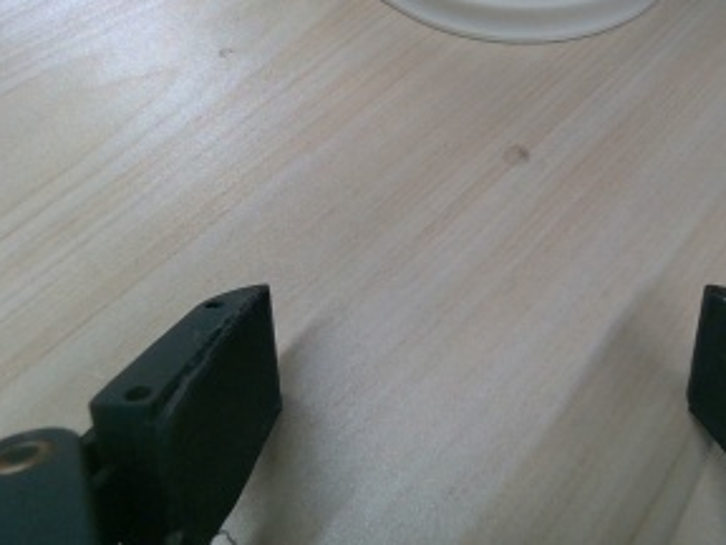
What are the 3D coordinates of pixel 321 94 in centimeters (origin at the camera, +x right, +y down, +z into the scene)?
(-1.0, -4.7, 14.7)

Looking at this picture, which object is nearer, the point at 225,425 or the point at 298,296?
the point at 225,425

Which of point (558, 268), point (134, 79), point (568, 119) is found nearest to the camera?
point (558, 268)

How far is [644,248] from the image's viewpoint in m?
0.12

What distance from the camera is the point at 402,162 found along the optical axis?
13.3 cm

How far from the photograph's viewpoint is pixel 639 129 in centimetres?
13.1

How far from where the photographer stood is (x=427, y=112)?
14.1cm

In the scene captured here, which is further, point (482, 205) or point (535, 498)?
point (482, 205)

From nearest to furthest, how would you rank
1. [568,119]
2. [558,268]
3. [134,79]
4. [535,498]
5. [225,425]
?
[225,425] → [535,498] → [558,268] → [568,119] → [134,79]

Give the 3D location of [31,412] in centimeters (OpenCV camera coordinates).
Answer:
(-6.2, 2.7, 11.2)

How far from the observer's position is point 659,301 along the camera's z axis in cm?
10.8

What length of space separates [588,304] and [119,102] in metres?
0.13

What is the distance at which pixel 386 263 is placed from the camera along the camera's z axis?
0.393 feet

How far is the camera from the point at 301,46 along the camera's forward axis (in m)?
0.16

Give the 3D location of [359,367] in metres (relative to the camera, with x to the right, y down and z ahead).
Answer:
(0.000, 0.019, 0.109)

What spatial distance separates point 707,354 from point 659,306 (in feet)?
0.09

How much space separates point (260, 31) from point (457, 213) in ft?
0.28

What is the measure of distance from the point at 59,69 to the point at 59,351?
0.284ft

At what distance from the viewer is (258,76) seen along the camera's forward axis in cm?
15.3

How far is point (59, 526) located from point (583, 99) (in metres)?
0.14

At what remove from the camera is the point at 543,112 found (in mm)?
137

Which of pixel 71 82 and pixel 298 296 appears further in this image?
pixel 71 82
